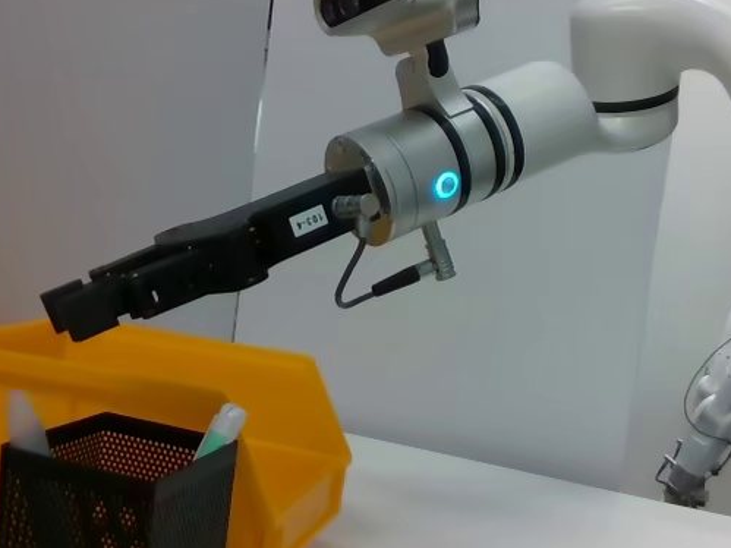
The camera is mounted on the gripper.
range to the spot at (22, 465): 352 mm
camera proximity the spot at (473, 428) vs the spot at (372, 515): The spot at (372, 515)
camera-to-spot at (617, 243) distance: 826 mm
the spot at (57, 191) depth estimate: 634 mm
